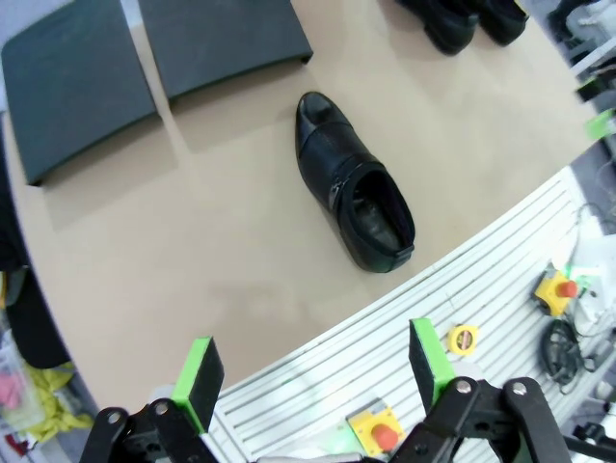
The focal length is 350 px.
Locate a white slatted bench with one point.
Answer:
[434,317]

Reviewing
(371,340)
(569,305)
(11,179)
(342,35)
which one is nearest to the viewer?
(11,179)

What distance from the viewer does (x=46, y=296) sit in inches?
15.91

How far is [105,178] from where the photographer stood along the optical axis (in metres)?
0.446

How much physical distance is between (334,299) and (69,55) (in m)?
0.516

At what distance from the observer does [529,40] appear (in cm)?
63.9

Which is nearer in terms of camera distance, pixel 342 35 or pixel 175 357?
pixel 175 357

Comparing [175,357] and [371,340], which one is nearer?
[175,357]

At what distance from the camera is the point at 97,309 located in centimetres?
41.6

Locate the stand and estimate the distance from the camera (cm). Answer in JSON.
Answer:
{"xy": [95, 82], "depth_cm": 38.4}

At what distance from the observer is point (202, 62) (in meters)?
0.423

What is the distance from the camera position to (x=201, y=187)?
0.466m

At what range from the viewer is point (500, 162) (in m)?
0.552

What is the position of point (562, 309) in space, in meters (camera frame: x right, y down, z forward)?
(0.554, 0.166, 0.610)

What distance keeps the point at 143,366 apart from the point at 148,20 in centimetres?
48.0

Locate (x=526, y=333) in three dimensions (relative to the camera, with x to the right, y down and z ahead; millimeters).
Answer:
(493, 227, 661)

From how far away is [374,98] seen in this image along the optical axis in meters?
0.530

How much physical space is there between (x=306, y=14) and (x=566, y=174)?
2.486 feet

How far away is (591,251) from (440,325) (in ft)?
1.452
